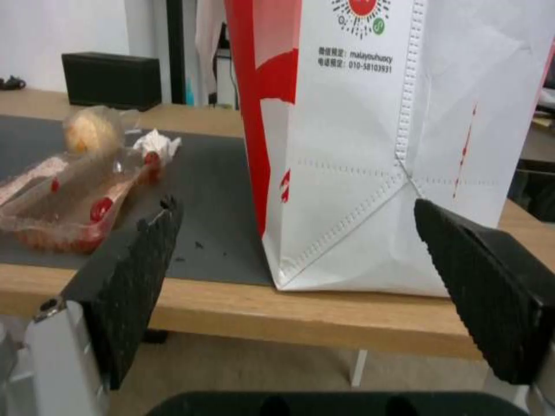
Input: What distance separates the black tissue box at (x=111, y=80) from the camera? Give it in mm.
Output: The depth is 734 mm.
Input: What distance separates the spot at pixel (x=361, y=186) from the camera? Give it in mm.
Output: The depth is 241 mm.
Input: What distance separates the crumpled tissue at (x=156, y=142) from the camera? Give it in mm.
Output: The depth is 470 mm.
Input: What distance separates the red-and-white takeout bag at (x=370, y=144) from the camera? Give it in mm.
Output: The depth is 231 mm.
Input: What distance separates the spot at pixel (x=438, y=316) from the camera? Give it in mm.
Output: The depth is 282 mm.
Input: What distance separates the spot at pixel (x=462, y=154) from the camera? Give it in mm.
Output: The depth is 236 mm.
